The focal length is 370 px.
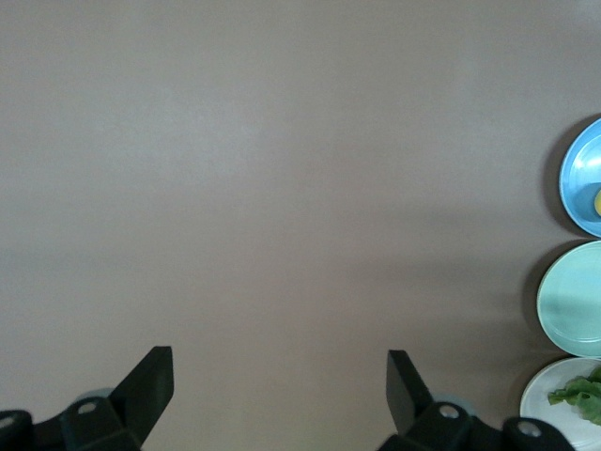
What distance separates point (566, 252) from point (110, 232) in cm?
76.0

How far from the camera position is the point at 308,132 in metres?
0.576

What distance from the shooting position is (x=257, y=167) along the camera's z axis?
1.926 ft

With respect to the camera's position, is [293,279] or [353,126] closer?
[353,126]

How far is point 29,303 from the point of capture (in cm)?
63.7

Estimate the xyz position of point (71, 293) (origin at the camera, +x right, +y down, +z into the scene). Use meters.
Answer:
(-0.405, 0.112, 0.632)

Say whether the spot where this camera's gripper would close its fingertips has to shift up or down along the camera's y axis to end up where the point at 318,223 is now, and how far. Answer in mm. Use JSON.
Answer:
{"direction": "up", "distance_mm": 73}

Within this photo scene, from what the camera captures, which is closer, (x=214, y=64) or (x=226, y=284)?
(x=214, y=64)

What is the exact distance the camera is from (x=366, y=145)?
0.576m

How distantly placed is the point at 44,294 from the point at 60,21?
0.450 metres

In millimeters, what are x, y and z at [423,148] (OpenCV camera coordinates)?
(190, -127, 574)

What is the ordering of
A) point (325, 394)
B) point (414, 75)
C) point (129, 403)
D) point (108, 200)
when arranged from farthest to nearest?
point (325, 394)
point (108, 200)
point (414, 75)
point (129, 403)

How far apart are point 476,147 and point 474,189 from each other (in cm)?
6.6

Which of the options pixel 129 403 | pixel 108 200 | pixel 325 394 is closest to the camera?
pixel 129 403

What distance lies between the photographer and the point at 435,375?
63.3 centimetres

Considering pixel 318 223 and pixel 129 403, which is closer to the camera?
pixel 129 403

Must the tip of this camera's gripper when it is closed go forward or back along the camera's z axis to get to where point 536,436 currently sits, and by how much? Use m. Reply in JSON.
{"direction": "back", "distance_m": 0.072}

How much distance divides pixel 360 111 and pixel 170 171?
1.048 feet

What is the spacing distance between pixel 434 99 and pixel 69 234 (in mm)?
638

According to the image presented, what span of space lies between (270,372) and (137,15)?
622 millimetres

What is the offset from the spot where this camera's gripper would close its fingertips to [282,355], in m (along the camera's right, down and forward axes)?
(-0.027, 0.159, 0.473)

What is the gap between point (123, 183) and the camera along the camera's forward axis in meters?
0.598

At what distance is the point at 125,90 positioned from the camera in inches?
22.61

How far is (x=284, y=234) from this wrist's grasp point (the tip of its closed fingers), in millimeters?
443

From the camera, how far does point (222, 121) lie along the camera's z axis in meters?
0.577

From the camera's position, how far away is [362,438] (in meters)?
0.657

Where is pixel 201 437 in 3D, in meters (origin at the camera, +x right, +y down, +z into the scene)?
(-0.189, 0.384, 0.668)
